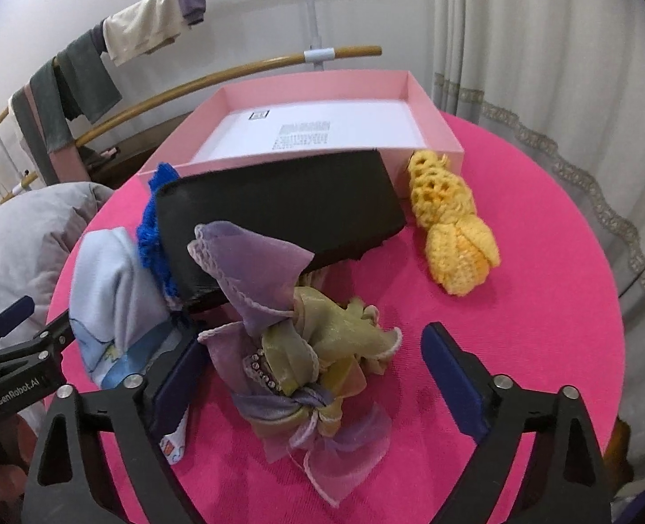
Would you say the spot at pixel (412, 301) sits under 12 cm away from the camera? No.
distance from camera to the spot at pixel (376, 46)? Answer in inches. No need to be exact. The camera is 37 in from the spot at pixel (376, 46).
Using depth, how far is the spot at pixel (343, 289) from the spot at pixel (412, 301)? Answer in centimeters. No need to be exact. Looks like 4 cm.
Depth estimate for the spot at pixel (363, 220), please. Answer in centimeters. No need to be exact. The spot at pixel (363, 220) sits about 14 cm away.
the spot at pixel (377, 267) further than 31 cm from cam No.
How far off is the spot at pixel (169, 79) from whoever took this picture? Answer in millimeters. Approximately 1058 mm.
